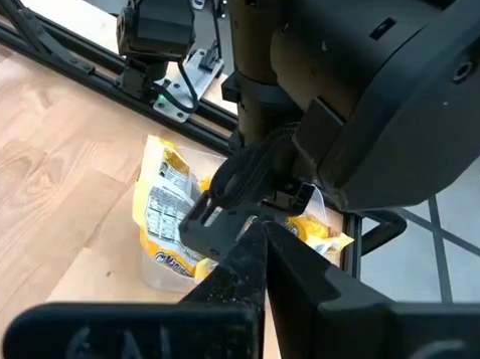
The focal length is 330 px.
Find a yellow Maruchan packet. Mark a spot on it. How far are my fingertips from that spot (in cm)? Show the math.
Where the fingertips would meet: pixel (260, 236), depth ≈ 10.9 cm
Yellow Maruchan packet: pixel (166, 188), depth ≈ 29.9 cm
Forward = object depth - fingertip depth = 29.9 - 10.9 = 19.0 cm
Right of the fingertips ≈ -6.8 cm
Down from the fingertips ≈ -1.1 cm
Straight-line distance = √(forward² + right² + down²) = √(19.0² + (-6.8)² + (-1.1)²) = 20.2 cm
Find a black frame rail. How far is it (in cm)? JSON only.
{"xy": [39, 38], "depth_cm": 43.0}
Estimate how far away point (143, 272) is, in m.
0.345
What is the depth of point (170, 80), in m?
0.505
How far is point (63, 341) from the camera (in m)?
0.036
